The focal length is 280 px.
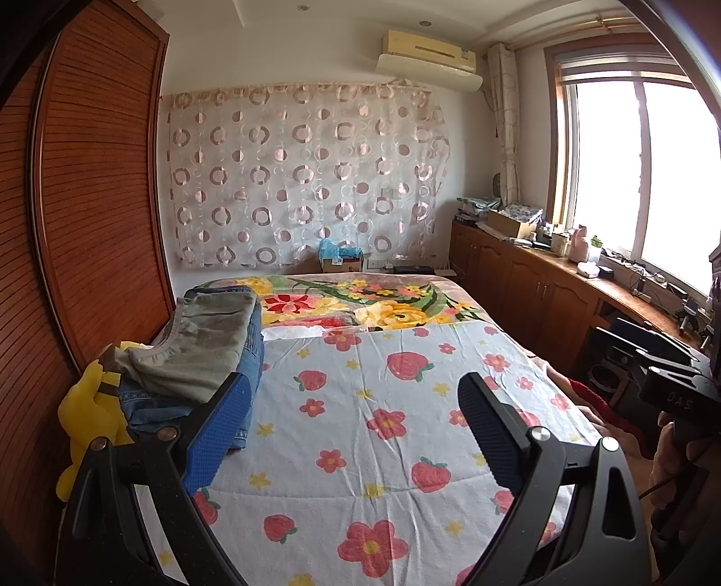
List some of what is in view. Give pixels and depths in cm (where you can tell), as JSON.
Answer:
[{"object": "strawberry quilt", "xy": [383, 451], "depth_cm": 29.8}, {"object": "window", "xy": [640, 171]}, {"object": "yellow plush toy", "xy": [90, 406]}]

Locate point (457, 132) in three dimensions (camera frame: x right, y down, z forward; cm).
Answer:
(83.2, -135.5, 181.0)

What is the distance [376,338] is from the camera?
20.18 inches

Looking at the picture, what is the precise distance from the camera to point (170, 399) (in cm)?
23.7

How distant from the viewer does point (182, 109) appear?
4.525 feet

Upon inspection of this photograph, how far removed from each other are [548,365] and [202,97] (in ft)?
8.303

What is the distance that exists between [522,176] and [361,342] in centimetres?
204.0

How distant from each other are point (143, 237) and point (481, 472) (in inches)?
49.74

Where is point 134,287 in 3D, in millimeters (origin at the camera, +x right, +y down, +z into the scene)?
(-832, -53, 815)

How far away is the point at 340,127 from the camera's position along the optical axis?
5.611ft

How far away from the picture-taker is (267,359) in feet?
1.457

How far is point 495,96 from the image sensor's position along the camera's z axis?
1.542 m

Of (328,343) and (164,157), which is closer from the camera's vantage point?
(328,343)

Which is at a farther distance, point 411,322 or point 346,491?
point 411,322

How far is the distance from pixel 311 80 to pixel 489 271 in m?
1.873

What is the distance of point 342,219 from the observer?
79.45 inches

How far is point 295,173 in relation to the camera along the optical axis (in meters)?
1.807

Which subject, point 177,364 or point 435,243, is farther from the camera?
point 435,243
